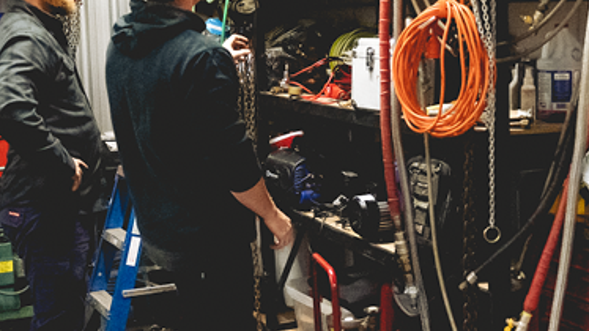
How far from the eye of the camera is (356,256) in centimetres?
408

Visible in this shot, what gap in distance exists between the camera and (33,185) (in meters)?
2.92

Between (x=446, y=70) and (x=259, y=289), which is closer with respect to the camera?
(x=446, y=70)

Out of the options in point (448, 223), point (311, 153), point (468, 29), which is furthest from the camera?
point (311, 153)

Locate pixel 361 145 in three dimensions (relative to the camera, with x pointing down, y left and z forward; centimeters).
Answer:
(-9, -31, 383)

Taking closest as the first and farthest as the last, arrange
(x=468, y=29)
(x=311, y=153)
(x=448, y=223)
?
(x=468, y=29), (x=448, y=223), (x=311, y=153)

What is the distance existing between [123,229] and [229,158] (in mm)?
2007

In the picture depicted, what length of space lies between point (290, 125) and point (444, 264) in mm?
1685

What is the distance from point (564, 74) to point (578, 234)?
604mm

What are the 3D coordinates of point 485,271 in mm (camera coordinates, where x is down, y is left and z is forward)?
(328, -590, 2601)

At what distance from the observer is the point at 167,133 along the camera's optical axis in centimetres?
247

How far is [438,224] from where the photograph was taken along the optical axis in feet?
9.26

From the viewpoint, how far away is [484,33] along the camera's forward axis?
8.08 feet

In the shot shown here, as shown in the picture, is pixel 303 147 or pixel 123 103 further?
pixel 303 147

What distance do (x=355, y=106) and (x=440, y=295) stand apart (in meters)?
0.78

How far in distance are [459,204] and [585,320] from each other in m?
0.53

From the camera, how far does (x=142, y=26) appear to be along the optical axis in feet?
8.15

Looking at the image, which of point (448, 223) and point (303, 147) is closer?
point (448, 223)

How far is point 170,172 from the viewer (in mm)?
2523

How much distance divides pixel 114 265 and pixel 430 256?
2.15m

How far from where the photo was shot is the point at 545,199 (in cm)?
248

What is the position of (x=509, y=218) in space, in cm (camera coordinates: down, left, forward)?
(17, -68, 267)

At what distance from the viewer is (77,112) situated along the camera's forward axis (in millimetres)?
3081
